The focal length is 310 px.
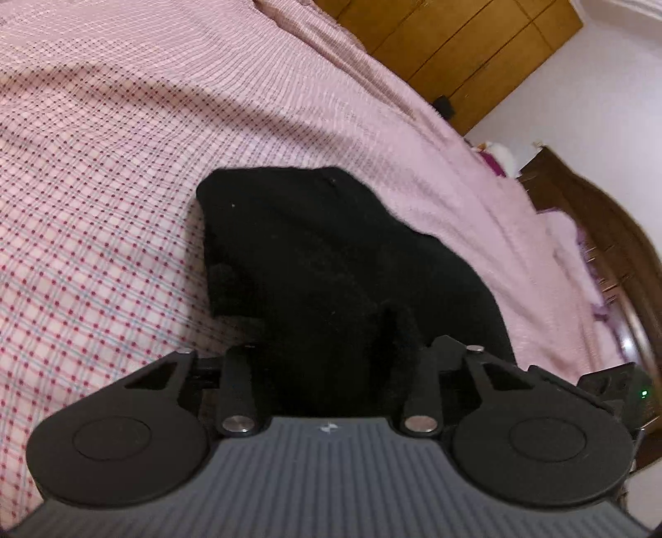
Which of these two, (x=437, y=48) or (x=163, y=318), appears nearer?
(x=163, y=318)

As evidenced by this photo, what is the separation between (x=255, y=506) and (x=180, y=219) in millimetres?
147

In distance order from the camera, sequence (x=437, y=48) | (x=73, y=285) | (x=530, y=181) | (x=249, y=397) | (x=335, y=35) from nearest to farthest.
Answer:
1. (x=249, y=397)
2. (x=73, y=285)
3. (x=335, y=35)
4. (x=530, y=181)
5. (x=437, y=48)

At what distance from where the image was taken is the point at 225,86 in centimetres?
24.8

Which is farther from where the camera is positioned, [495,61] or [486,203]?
[495,61]

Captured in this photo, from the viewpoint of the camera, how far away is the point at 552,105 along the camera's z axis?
6.110ft

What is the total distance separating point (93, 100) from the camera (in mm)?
140

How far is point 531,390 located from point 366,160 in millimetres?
314

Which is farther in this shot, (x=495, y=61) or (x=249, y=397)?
(x=495, y=61)

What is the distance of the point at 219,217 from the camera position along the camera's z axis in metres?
0.140

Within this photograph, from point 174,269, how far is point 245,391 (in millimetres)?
85

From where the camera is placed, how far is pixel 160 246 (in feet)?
0.443

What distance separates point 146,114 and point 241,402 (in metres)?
0.201

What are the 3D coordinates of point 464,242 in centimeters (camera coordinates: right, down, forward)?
(20.4, -2.8, 44.4)

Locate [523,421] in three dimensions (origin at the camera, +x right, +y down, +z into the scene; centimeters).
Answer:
(4.4, 3.7, 5.3)

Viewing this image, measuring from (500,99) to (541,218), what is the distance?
1.693 metres

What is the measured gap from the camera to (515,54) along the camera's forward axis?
2.007 m

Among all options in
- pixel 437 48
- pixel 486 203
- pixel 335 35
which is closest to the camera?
pixel 335 35

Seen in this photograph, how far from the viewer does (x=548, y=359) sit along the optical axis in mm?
471

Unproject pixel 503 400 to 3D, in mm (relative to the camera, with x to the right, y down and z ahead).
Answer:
(43, 35, 63)

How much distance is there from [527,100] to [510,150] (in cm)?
60.4

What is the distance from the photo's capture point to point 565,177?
1.565 m

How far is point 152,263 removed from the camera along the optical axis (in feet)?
0.417
